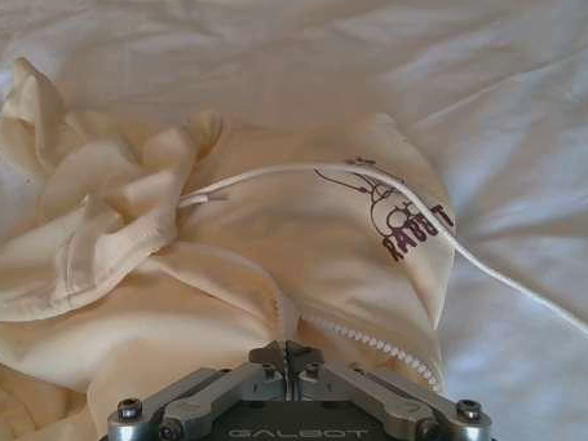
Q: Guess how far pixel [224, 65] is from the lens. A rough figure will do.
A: ~55 cm.
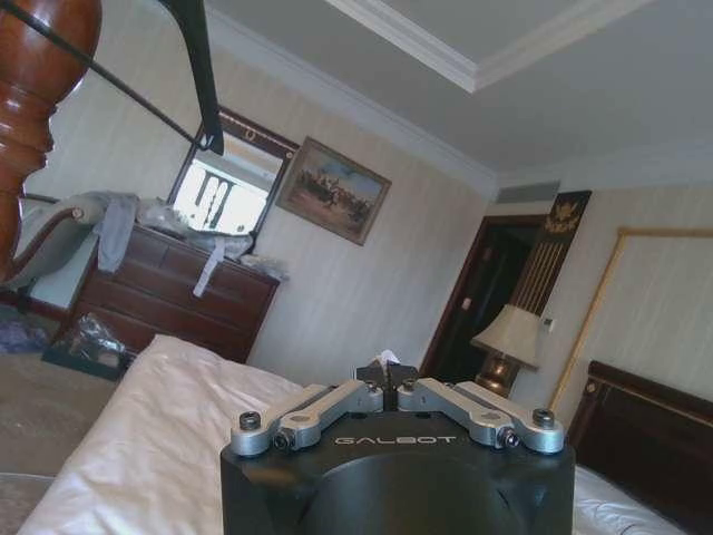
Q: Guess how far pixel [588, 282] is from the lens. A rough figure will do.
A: ~267 cm.
